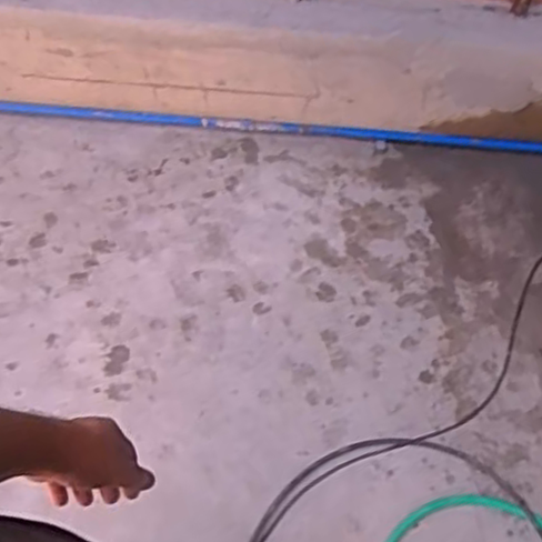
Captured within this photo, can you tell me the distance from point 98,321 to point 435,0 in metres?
1.058

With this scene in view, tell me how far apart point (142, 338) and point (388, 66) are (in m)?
0.843

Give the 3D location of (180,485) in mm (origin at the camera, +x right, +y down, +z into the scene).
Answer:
(-175, 416, 1502)

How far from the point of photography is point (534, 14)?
62.80 inches

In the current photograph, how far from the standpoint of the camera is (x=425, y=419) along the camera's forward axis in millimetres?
1571

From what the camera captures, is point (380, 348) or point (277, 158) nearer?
point (380, 348)

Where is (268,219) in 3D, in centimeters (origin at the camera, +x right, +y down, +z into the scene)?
(-0.6, -13.2, 179.9)

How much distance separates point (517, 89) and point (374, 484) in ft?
3.205

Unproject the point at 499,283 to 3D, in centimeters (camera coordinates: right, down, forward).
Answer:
(55.8, 2.9, 174.8)

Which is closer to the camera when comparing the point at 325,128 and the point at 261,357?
the point at 261,357

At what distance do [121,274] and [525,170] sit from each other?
107.4cm

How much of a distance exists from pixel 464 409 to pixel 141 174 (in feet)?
3.154

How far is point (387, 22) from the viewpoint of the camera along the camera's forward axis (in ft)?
5.320

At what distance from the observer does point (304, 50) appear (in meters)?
1.633

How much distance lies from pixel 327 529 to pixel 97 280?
0.741 m

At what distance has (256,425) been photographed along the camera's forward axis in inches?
61.68

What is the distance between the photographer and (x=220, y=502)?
1487 millimetres

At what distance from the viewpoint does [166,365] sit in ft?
5.298

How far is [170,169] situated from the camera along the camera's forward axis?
186.0 cm

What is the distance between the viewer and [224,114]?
1.870 m
